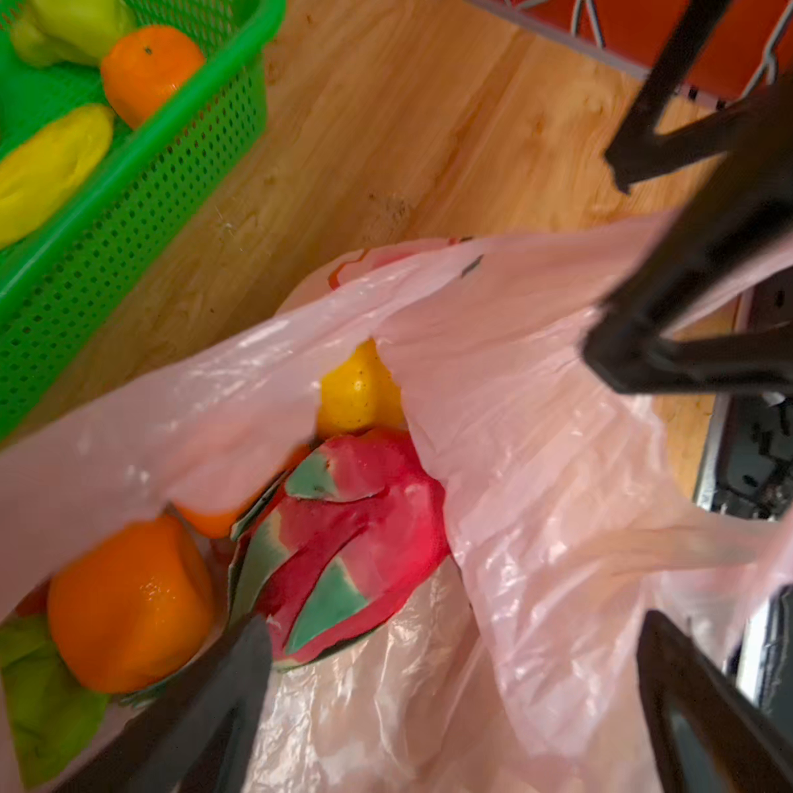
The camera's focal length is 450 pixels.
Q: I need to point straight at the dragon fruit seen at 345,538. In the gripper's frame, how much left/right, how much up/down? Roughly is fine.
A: 44 mm to the left; 56 mm down
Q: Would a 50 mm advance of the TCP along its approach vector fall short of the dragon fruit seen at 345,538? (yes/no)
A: yes
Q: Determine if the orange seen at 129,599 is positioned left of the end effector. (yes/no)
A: yes
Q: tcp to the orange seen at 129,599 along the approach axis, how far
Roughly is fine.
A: around 75 mm
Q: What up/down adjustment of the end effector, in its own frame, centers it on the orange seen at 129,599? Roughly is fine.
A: 82 mm down
